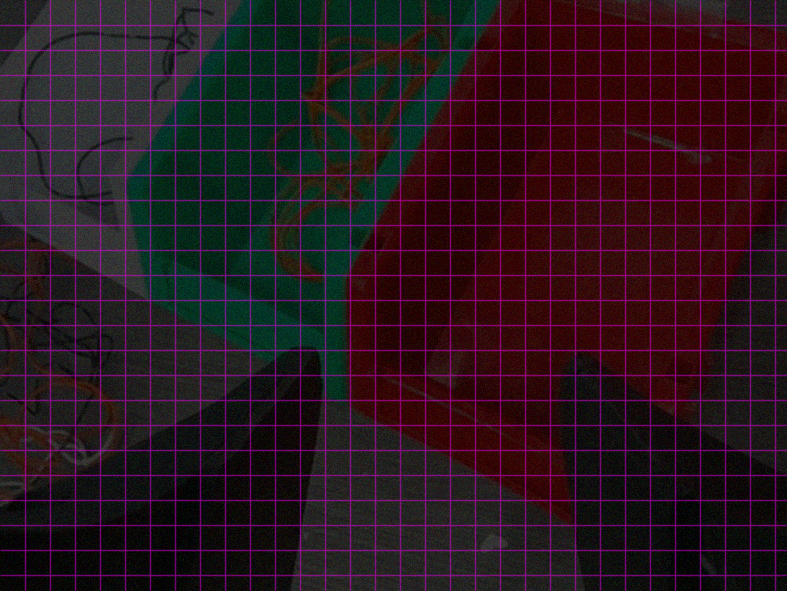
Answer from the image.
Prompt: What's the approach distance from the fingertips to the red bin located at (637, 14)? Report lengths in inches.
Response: 6.4 inches.

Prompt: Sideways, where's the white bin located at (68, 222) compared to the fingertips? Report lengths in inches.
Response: 7.4 inches left.

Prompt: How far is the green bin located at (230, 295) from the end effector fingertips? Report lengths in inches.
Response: 7.6 inches.

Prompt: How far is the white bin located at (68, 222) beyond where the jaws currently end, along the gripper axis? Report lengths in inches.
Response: 7.0 inches.

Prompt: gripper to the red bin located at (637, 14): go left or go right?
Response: Right.

